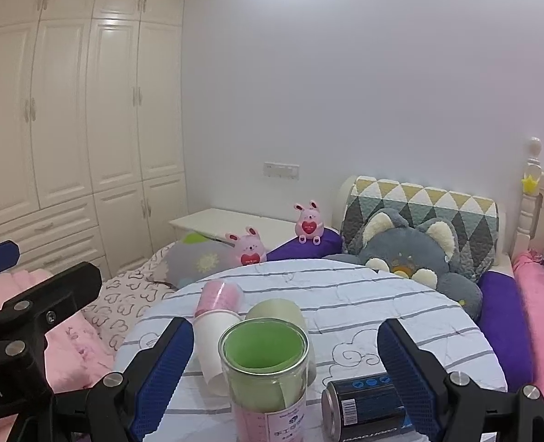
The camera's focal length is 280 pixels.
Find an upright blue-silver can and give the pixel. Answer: Not found.
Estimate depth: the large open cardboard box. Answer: Not in frame.
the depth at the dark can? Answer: Approx. 200 millimeters.
